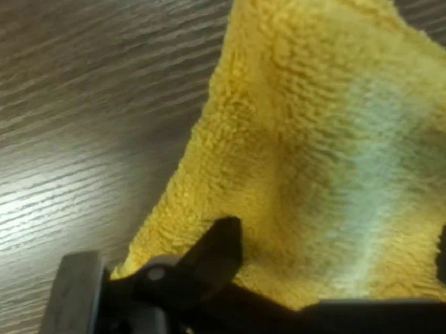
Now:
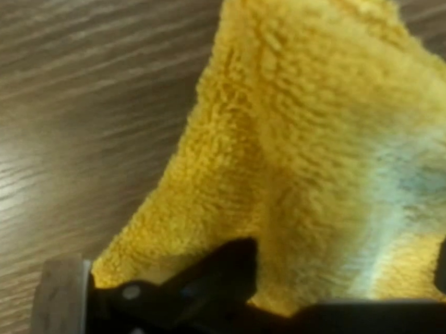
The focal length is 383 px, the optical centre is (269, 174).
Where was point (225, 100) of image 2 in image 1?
moved
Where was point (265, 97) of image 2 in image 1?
moved
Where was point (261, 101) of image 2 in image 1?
moved
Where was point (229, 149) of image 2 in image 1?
moved
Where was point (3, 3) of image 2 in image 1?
out of view
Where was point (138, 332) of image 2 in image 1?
on the gripper
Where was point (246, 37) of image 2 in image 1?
moved
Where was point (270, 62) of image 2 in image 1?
moved
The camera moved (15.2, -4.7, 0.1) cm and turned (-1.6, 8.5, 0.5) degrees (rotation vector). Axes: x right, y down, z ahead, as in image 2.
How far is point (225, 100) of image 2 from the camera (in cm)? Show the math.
In image 1: it moved, so can't triangulate
Depth by eye ≈ 11.9 cm
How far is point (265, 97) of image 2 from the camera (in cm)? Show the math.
In image 1: it moved, so can't triangulate
Depth by eye ≈ 11.6 cm
